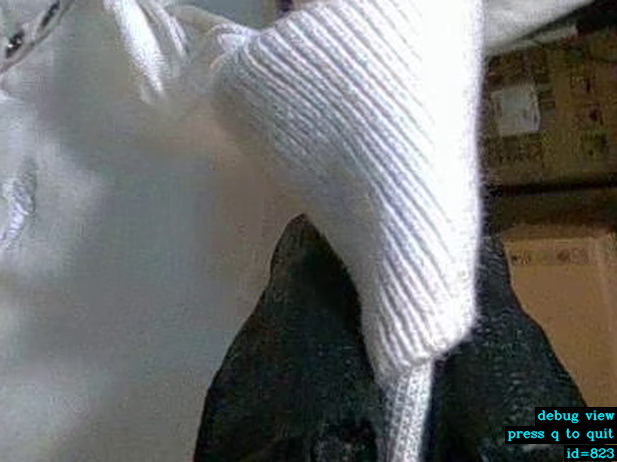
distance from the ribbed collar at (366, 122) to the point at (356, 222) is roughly 0.009 metres
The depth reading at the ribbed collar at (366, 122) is 0.059 metres.
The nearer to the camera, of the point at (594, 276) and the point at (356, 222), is the point at (356, 222).
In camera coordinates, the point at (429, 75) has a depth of 0.060 metres.
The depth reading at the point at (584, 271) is 1.044 metres.
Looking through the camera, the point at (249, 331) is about 0.068 metres away.
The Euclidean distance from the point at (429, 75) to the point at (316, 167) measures 0.014 metres.
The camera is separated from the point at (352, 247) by 0.063 metres.
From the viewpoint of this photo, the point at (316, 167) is 0.063 metres away.
